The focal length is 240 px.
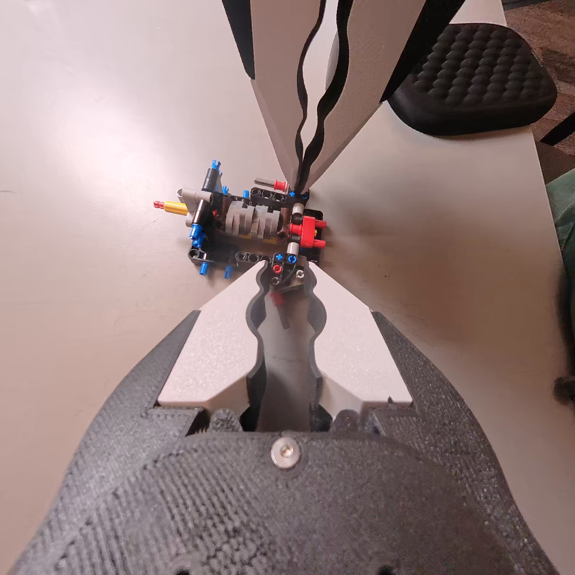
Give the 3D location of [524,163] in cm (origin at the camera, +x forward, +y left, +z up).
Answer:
(23.6, -23.1, 12.1)

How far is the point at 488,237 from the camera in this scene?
0.676ft

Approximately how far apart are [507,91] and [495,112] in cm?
2.8

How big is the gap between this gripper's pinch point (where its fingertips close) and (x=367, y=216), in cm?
9.1

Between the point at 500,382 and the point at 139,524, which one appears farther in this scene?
the point at 500,382

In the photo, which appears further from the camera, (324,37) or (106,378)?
(324,37)

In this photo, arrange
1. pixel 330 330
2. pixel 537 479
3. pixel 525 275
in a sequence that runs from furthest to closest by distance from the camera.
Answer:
pixel 525 275 > pixel 537 479 > pixel 330 330

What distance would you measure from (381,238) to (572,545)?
225mm

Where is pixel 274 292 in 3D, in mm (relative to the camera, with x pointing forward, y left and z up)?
(151, 8, -3)

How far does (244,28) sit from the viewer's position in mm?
89

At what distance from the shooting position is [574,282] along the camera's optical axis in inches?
7.59

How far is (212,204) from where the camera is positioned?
14.8 centimetres

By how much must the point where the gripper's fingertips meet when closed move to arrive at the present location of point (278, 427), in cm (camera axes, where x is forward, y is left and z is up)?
(-0.6, 0.5, -10.0)

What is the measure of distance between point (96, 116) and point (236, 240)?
159 mm

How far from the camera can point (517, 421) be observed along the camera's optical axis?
16.5 cm

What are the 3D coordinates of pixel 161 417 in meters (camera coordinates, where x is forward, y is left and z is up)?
(0.060, 0.031, -0.032)

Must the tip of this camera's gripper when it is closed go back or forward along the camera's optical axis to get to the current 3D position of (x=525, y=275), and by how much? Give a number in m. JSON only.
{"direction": "forward", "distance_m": 0.047}

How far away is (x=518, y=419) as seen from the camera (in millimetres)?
165

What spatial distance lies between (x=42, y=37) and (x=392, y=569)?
38.5cm

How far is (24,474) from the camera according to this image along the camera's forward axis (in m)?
0.126

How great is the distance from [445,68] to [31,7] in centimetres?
38.4

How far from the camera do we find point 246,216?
0.148 m

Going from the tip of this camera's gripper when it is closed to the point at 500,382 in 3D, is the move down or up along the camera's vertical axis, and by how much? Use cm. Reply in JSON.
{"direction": "down", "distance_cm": 8.2}

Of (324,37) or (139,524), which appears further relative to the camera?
(324,37)

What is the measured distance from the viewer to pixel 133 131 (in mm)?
194

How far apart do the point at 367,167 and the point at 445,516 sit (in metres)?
0.228

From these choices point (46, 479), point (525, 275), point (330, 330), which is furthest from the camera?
point (525, 275)
